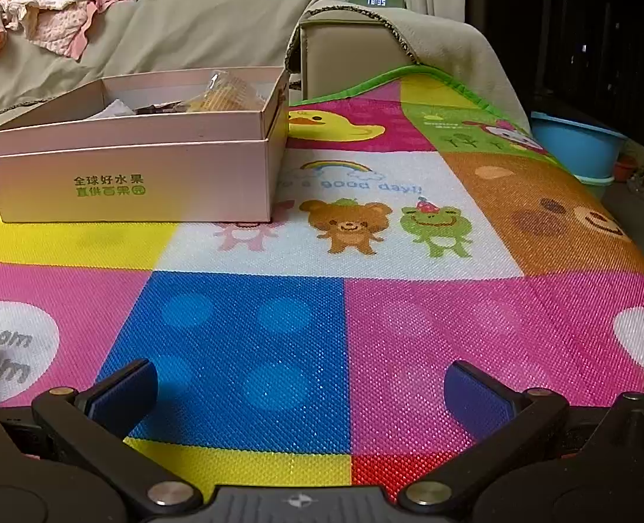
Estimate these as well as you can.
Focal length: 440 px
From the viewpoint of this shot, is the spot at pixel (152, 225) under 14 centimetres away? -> No
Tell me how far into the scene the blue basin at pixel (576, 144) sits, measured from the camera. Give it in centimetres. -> About 108.3 centimetres from the camera.
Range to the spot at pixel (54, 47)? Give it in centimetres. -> Approximately 103.5 centimetres.
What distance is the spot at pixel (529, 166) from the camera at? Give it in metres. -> About 0.372 metres.
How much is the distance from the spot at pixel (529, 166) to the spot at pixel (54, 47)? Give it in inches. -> My estimate is 52.3 inches.
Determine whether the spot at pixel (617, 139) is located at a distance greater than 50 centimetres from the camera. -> Yes
